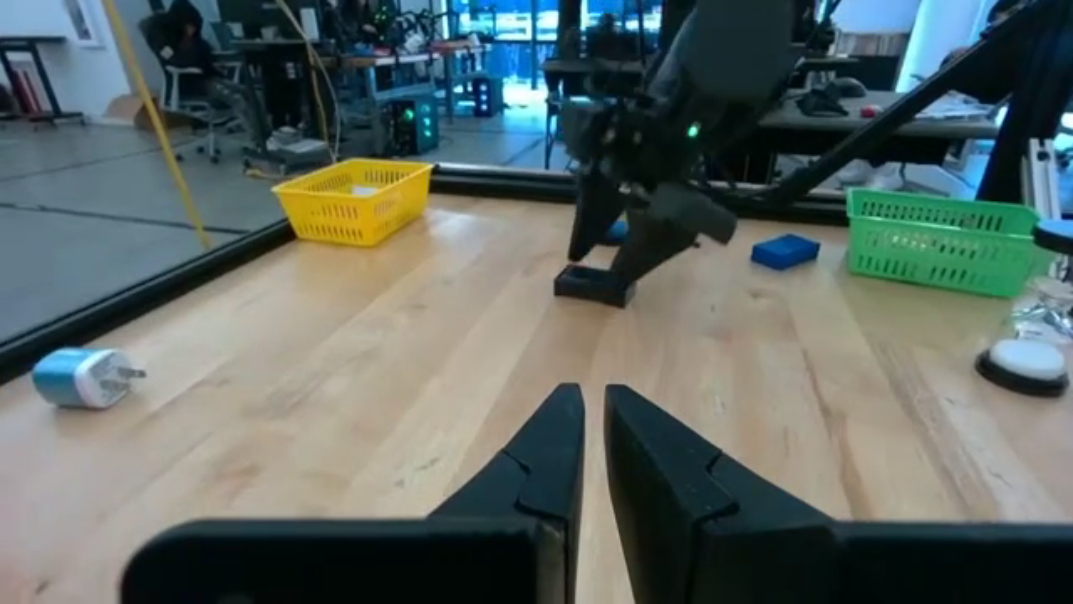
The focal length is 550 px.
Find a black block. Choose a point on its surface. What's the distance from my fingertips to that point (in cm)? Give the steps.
Where the fingertips would meet: at (591, 402), depth ≈ 11.0 cm
Black block: at (587, 284), depth ≈ 43.9 cm
Ahead = object depth − fingertip depth = 43.9 − 11.0 = 32.9 cm
Right of the fingertips ≈ 2.7 cm
Down from the fingertips ≈ -3.8 cm
Total distance = √(ahead² + right² + down²) = √(32.9² + 2.7² + (-3.8)²) = 33.2 cm
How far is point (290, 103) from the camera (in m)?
3.732
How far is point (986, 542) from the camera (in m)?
0.035
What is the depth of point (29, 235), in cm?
294.8
